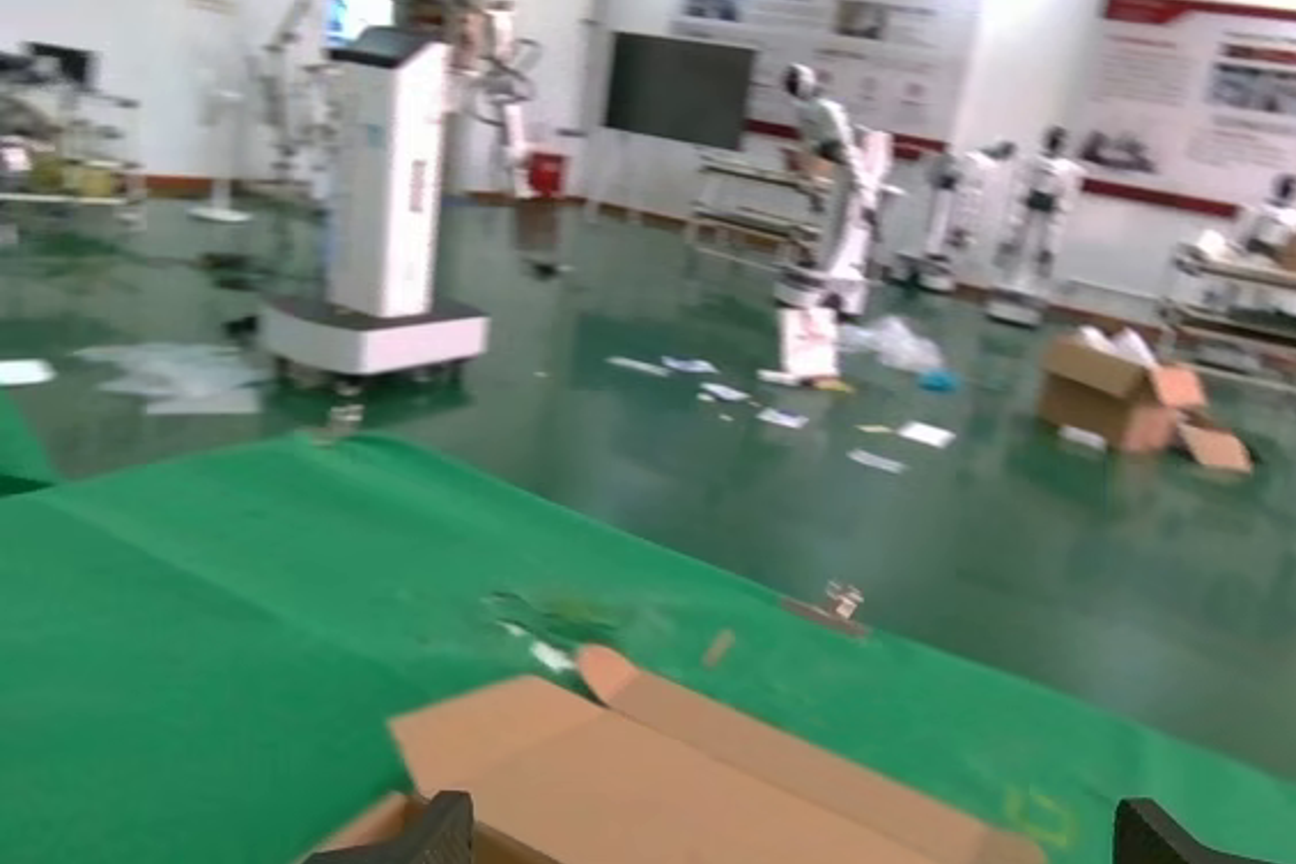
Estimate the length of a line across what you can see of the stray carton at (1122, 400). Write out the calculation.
Real size ≈ 57.4 cm
Endpoints: (1045, 379), (1178, 416)
Size in pixels = √((1178 - 1045)² + (416 - 379)²) = 138 px
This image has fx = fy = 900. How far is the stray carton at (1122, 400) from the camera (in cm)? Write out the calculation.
Distance from the camera = focal length · real size / size in pixels = 900 · 57.4 / 138 = 374.3 cm
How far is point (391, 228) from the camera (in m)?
2.891
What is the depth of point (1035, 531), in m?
2.989
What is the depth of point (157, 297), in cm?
364.8
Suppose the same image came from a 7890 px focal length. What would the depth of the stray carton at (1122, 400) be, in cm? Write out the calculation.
Distance from the camera = focal length · real size / size in pixels = 7890 · 57.4 / 138 = 3281.8 cm
